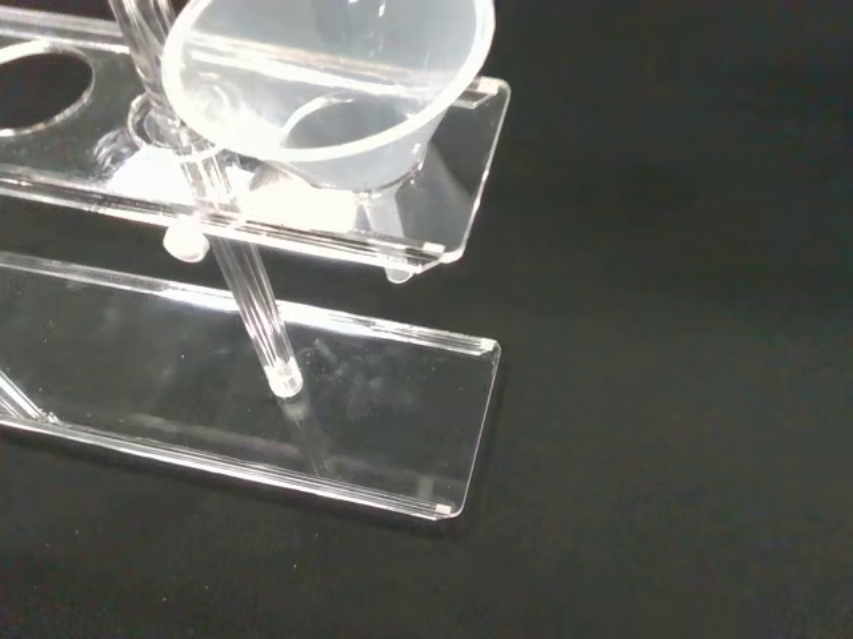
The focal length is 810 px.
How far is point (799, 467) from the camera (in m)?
0.370
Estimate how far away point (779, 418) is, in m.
0.384
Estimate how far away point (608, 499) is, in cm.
36.5
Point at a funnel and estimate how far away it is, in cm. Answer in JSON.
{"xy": [333, 92], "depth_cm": 24.8}
